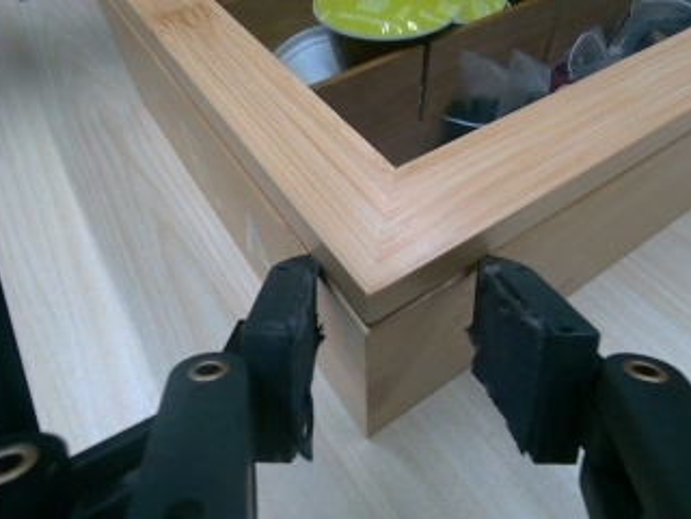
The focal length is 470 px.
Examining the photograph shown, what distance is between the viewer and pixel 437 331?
4.06 inches

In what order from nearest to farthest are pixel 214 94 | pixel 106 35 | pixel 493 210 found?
pixel 493 210 → pixel 214 94 → pixel 106 35

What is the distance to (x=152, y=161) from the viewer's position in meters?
0.241

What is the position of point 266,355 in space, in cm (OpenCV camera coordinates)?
(-1.1, 1.4, 6.9)

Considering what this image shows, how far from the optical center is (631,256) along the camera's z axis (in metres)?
0.195

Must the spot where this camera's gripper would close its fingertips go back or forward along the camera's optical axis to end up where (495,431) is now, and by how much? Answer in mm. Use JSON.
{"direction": "forward", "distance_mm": 43}

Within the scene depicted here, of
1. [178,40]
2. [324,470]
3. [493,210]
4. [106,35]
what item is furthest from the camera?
[106,35]

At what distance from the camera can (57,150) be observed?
0.249m

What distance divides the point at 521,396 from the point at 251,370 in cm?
4.3

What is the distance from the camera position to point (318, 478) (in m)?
0.149

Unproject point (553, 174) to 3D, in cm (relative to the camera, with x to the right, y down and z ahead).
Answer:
(4.0, -1.6, 8.8)

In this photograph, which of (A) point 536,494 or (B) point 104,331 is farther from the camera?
(B) point 104,331

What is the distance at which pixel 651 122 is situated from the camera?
3.80 inches

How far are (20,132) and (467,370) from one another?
0.867 feet

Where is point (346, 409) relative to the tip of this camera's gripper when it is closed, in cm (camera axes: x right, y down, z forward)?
(-1.1, 4.5, 4.8)

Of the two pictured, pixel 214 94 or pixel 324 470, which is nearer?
pixel 214 94

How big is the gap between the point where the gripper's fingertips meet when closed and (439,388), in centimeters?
6.8

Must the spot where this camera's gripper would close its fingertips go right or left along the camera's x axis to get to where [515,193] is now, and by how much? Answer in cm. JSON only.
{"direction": "right", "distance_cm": 2.0}

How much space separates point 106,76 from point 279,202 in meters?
0.259

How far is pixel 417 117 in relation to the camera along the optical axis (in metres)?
0.180

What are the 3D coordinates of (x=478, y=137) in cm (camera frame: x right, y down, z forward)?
(2.7, -2.4, 9.3)

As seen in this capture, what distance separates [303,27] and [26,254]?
15.6cm

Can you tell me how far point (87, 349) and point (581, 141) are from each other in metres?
0.179

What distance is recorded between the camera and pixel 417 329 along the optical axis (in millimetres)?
95

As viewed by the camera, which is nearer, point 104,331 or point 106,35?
point 104,331

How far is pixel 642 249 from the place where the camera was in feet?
0.647

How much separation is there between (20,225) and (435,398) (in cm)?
20.0
